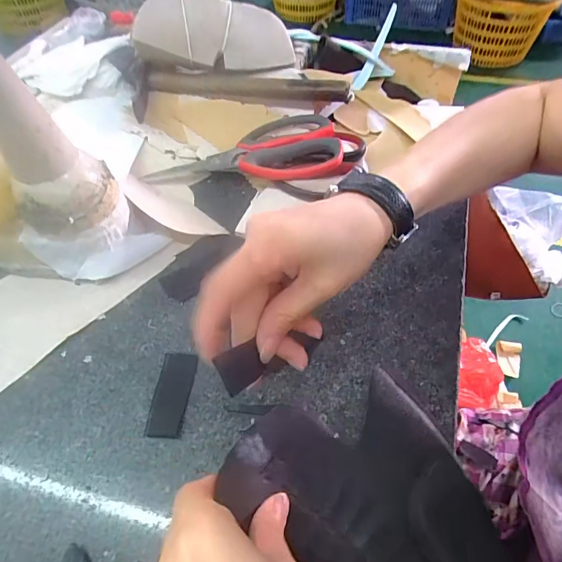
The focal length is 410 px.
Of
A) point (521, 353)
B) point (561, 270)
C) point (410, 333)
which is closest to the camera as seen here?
point (410, 333)

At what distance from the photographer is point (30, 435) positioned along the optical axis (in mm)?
265

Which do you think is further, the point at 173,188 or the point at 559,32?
the point at 559,32

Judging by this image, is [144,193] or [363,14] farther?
[363,14]

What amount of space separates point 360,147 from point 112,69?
0.296m

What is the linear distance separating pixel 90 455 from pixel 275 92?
0.369 meters

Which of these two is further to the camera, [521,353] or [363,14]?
[363,14]

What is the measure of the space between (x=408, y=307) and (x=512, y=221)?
296 millimetres

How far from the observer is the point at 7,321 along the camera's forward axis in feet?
1.031

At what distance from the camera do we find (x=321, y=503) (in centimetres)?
23.6

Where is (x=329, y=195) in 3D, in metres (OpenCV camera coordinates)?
(0.030, -0.053, 0.253)

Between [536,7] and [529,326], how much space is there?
132.2cm

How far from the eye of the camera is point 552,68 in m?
1.769

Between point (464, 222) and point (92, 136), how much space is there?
0.374m

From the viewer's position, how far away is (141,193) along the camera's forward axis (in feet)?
1.284

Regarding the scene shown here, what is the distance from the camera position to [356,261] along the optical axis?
22.6 cm

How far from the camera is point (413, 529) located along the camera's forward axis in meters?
0.230

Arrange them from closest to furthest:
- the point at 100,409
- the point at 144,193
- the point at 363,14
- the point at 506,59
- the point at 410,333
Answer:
the point at 100,409, the point at 410,333, the point at 144,193, the point at 506,59, the point at 363,14

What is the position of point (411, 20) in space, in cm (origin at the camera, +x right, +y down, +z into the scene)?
(62.9, -125.7, 195.5)

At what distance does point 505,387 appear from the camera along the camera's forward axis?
100.2cm

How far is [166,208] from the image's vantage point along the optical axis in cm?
38.7

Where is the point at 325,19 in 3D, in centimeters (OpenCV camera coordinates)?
(23.2, -135.6, 209.9)

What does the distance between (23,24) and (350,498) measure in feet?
9.119
